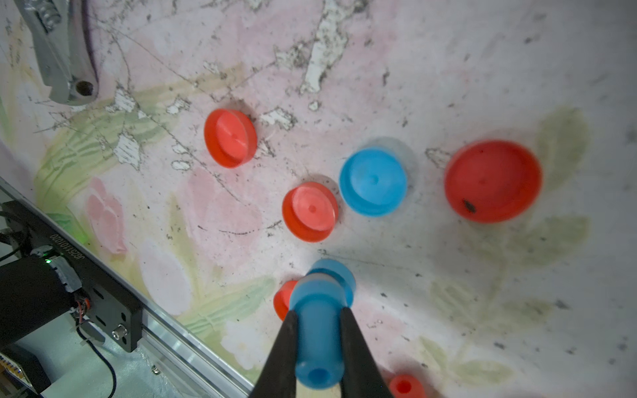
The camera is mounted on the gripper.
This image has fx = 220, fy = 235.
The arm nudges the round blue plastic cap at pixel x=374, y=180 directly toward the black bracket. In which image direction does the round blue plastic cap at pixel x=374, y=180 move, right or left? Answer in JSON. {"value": "left"}
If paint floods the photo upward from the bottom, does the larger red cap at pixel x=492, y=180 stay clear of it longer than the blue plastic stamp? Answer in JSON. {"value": "yes"}
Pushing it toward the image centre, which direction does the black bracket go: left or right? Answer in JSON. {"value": "right"}
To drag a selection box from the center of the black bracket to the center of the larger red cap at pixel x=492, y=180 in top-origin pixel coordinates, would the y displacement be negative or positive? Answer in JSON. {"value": "negative"}
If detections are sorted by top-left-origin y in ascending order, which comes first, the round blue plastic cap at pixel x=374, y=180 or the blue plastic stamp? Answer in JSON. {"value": "the round blue plastic cap"}
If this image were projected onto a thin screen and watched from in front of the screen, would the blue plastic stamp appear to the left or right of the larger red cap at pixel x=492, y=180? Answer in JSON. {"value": "left"}
